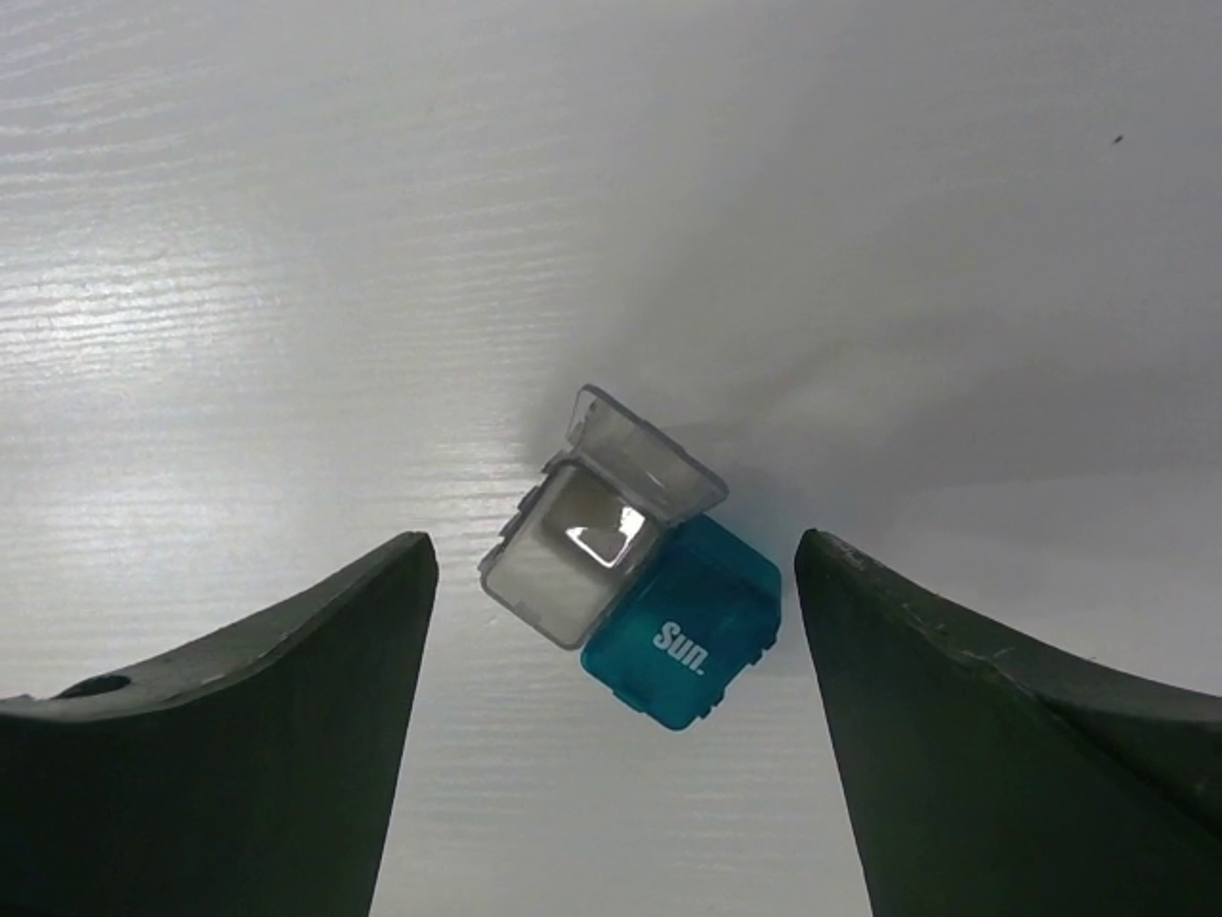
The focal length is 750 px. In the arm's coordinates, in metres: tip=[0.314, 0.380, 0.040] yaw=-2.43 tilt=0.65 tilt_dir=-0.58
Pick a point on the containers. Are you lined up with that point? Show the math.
Containers: pixel (640, 604)
Going straight down, the gripper lands at: (617, 540)
Offset right in the image: about 0.005 m
Offset up in the image: about -0.012 m
Image right, in the arm's axes = (cos(yaw), sin(yaw)) = (cos(-2.43), sin(-2.43)) = (-0.757, -0.653)
Image up, in the arm's axes = (-sin(yaw), cos(yaw)) = (0.653, -0.757)
Move = offset right * image right + offset up * image up = 0.005 * (-0.757, -0.653) + (-0.012) * (0.653, -0.757) = (-0.012, 0.006) m
New position = tip + move = (0.314, 0.380) + (-0.012, 0.006) = (0.302, 0.386) m
Length of the move = sqrt((-0.012)^2 + 0.006^2) = 0.013 m
Lined up (within 0.02 m)? 0.013 < 0.02, so yes
